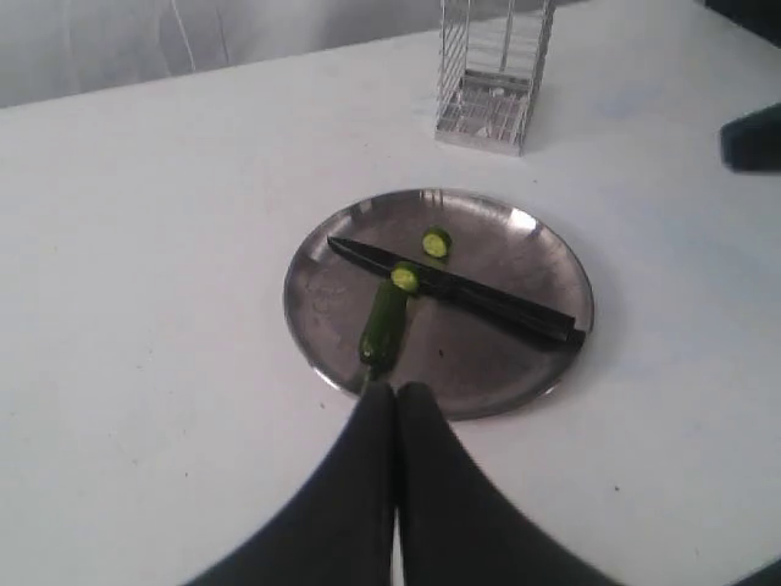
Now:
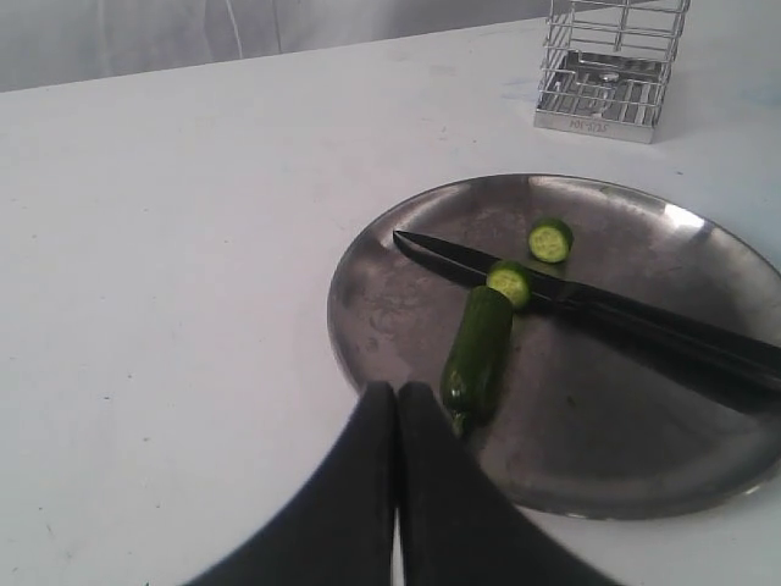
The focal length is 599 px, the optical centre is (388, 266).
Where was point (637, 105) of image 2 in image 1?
[513, 121]
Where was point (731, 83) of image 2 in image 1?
[587, 97]
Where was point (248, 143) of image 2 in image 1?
[210, 158]
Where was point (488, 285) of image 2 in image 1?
[392, 278]
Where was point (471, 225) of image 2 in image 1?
[383, 230]
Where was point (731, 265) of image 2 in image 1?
[553, 256]
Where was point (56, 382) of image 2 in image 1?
[100, 358]
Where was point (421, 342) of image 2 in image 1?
[348, 319]
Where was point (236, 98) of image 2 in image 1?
[194, 112]
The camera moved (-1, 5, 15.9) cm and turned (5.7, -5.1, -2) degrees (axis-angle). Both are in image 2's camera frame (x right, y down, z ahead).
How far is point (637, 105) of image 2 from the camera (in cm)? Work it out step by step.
In image 1: (513, 121)
Lens distortion: small
Corrected for the turn = (513, 121) rotated by (-5.7, 5.1, 2) degrees = (571, 186)
Disparity in y = 186 - 105 = 81 px
Pixels from centre = 186 - 266 = -80 px
Depth = (focal length * move down - pixels from centre * move ahead) / disparity = (599 * 5 - (-80) * 15.9) / 81 = (2995 - (-1272)) / 81 = 4267 / 81 = 52.7 cm
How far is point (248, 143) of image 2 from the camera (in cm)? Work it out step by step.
In image 1: (210, 158)
Lens distortion: small
Corrected for the turn = (210, 158) rotated by (-5.7, 5.1, 2) degrees = (271, 215)
Disparity in y = 215 - 143 = 72 px
Pixels from centre = 215 - 266 = -51 px
Depth = (focal length * move down - pixels from centre * move ahead) / disparity = (599 * 5 - (-51) * 15.9) / 72 = (2995 - (-810.9)) / 72 = 3805.9 / 72 = 52.9 cm
